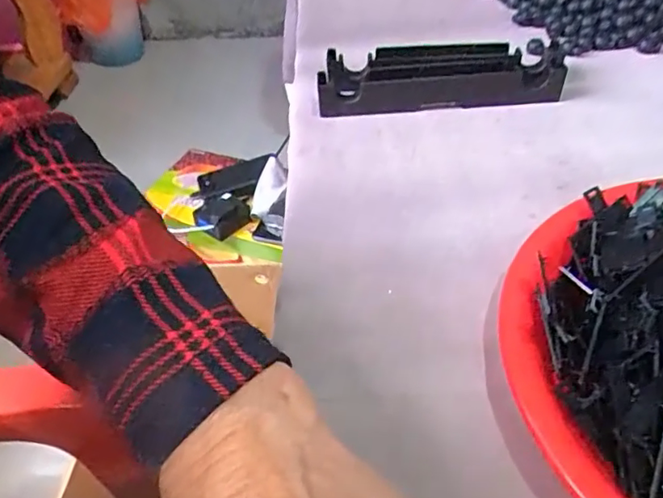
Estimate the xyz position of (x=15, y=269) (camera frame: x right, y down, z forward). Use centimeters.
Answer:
(-11.6, 0.8, 20.6)

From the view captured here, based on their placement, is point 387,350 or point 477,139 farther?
point 477,139

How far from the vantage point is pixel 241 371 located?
178 millimetres

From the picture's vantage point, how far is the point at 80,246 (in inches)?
7.90

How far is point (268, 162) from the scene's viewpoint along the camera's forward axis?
3.511 feet

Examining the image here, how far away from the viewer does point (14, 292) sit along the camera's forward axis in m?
0.206

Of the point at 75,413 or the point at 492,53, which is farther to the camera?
the point at 492,53

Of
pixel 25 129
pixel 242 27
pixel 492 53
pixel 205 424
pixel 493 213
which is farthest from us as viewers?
pixel 242 27

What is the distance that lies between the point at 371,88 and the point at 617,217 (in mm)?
224

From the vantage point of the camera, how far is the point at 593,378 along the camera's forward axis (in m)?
0.241

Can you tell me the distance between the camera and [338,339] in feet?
0.978

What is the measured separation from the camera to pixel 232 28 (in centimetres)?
193.5

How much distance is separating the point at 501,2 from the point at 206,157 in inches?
28.27

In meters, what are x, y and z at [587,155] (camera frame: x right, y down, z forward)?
(0.197, -0.072, 0.435)

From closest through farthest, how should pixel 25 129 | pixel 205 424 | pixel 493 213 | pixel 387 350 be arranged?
pixel 205 424 < pixel 25 129 < pixel 387 350 < pixel 493 213

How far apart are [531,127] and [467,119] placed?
0.168 ft

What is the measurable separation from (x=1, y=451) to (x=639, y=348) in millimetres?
488

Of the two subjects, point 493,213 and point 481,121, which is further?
point 481,121

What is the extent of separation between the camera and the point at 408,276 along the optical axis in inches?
13.27

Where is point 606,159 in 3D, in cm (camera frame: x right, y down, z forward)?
(21.2, -6.9, 43.5)

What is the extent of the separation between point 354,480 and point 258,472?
0.094 ft

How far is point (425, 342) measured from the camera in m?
0.301

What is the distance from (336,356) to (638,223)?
7.07 inches
